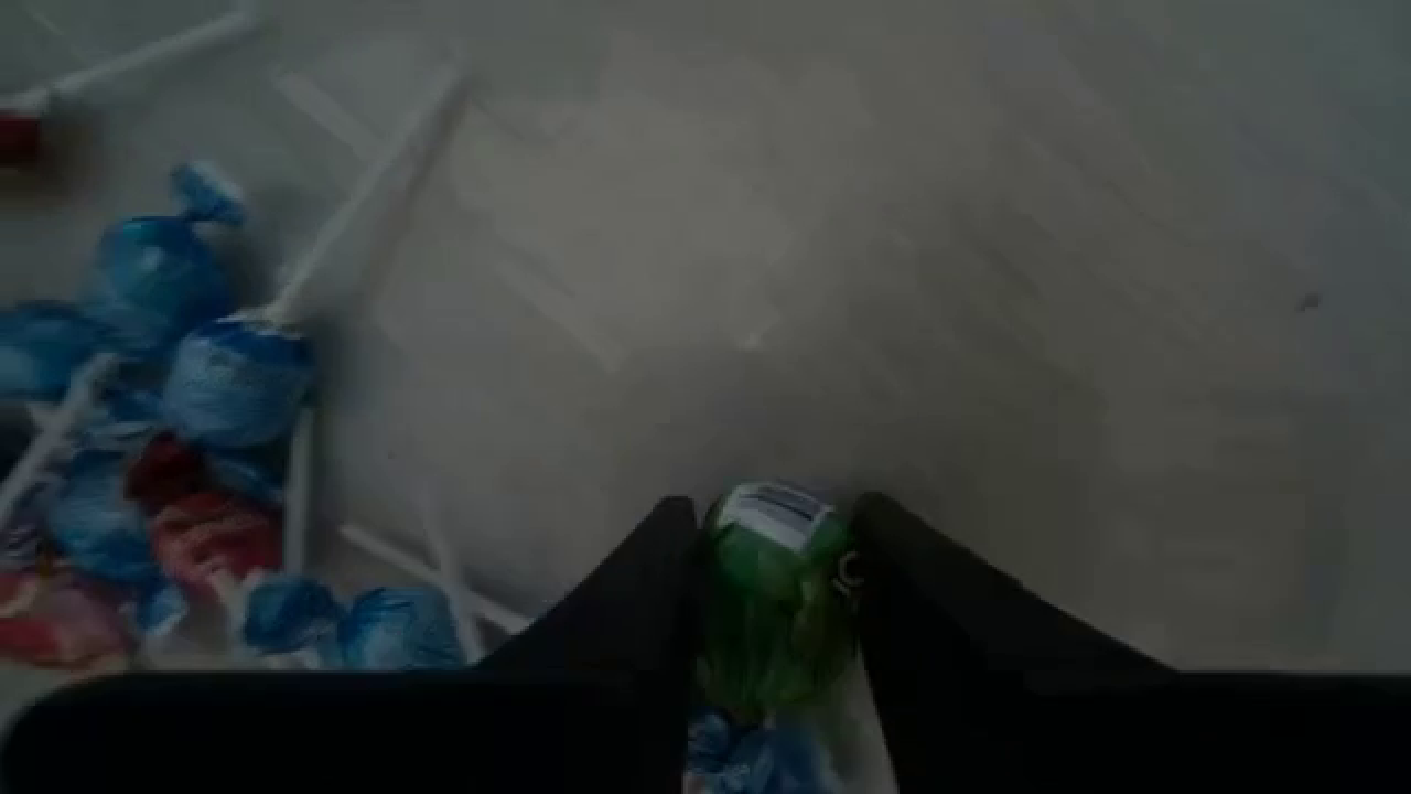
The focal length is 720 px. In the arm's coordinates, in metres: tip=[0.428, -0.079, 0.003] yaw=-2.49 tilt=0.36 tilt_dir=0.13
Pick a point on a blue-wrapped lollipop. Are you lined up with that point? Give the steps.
Blue-wrapped lollipop: pixel (159, 290)
Spot straight below the gripper: (779, 521)
Error right in the picture ≈ -0.109 m
Error up in the picture ≈ 0.034 m
Picture right, in the arm's axes = (cos(yaw), sin(yaw)) = (cos(-2.49), sin(-2.49)) = (-0.795, -0.606)
Picture up, in the arm's axes = (-sin(yaw), cos(yaw)) = (0.606, -0.795)
Move = error right × picture right + error up × picture up = -0.109 × (-0.795, -0.606) + 0.034 × (0.606, -0.795) = (0.107, 0.039) m
New position = tip + move = (0.428, -0.079) + (0.107, 0.039) = (0.535, -0.040) m
Distance to move = √(0.107² + 0.039²) = 0.114 m
Lined up (within 0.02 m)? 0.114 ≥ 0.02, so no
